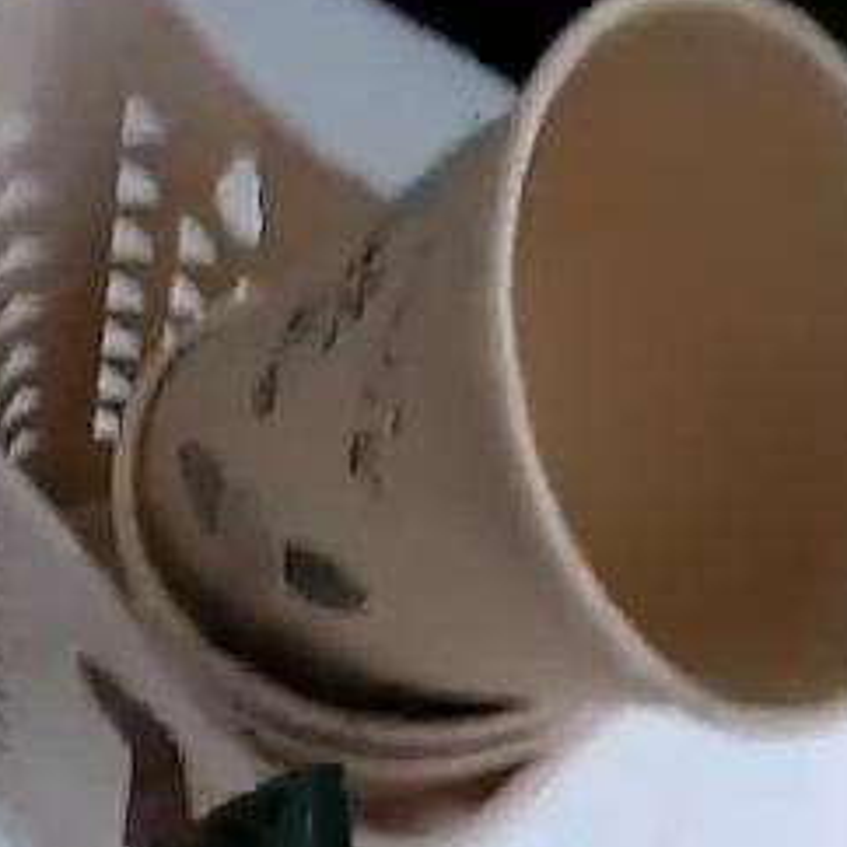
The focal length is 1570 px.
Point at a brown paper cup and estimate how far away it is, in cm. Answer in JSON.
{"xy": [607, 432], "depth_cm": 21.7}
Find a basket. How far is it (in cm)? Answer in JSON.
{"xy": [15, 183], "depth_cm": 28.1}
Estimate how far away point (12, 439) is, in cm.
34.6
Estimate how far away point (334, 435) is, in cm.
16.4
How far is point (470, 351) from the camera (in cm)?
13.7
